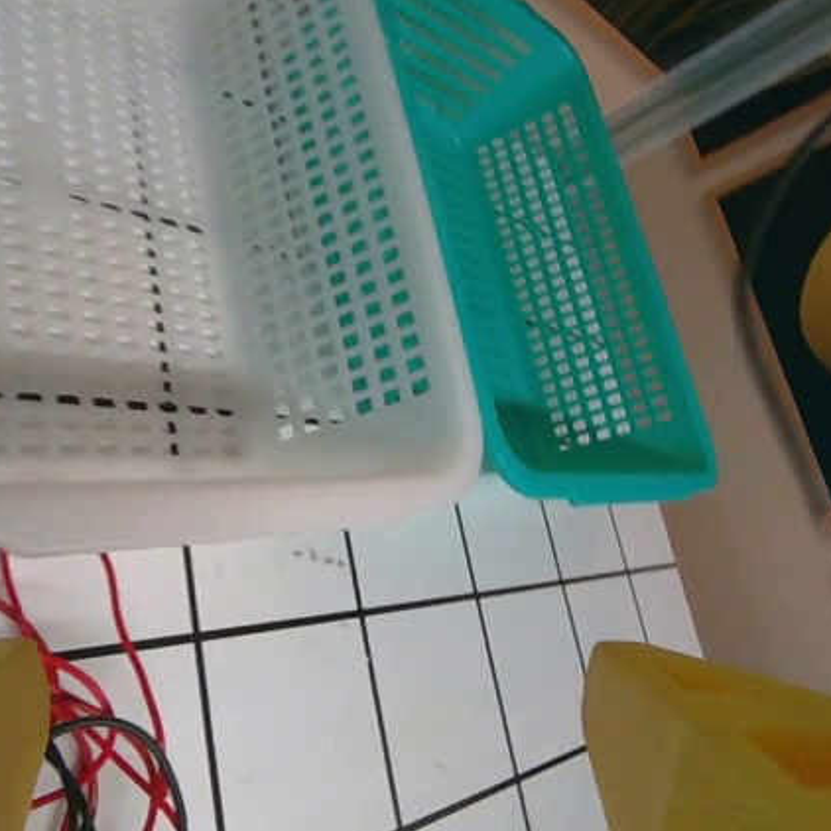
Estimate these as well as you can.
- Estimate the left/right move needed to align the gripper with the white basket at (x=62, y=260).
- left: 0.105 m
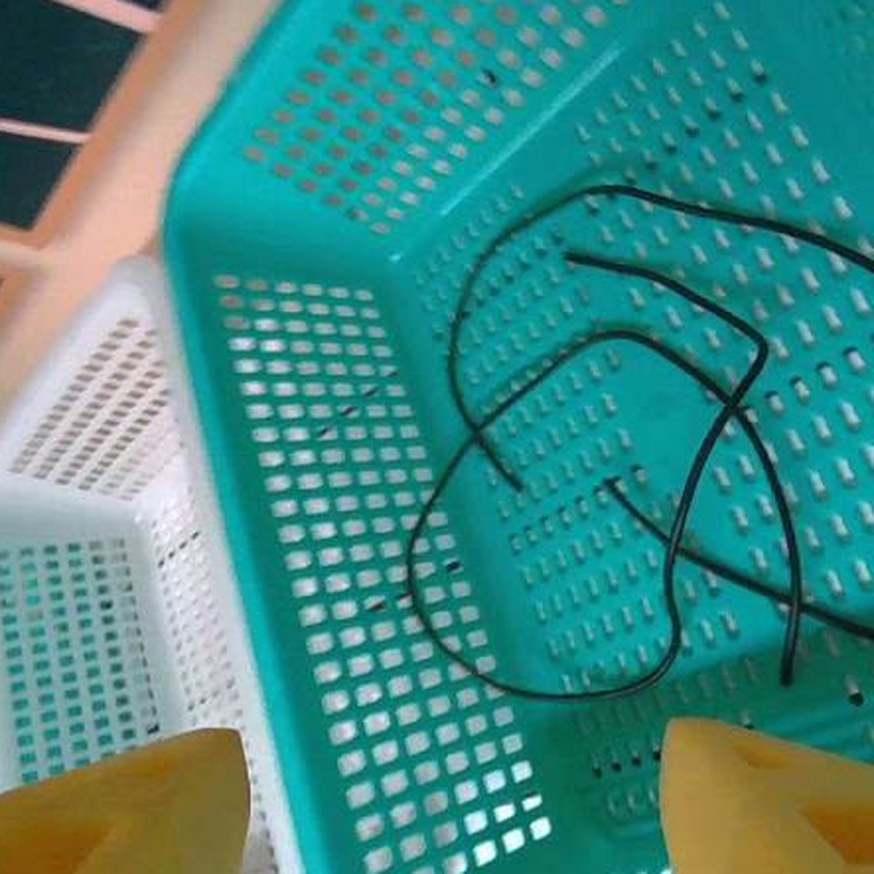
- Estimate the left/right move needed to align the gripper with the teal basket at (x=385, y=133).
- left: 0.022 m
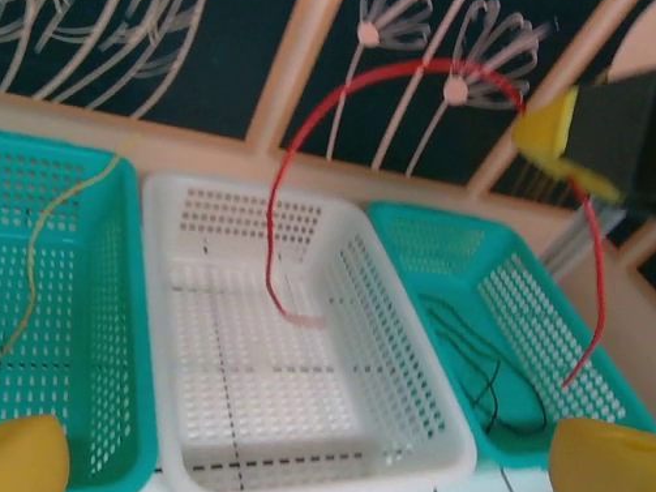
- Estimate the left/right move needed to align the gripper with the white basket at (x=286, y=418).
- left: 0.017 m
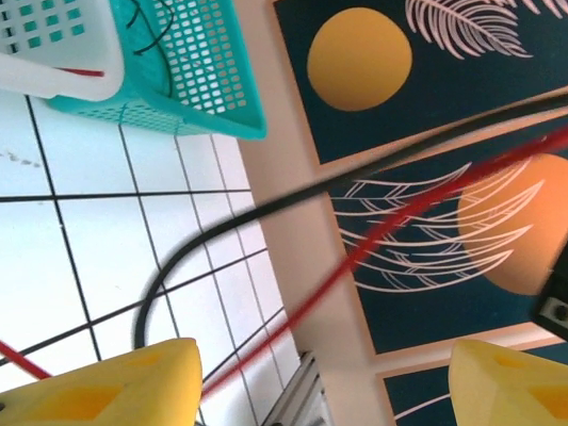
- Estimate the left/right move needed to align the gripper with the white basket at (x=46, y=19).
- left: 0.172 m
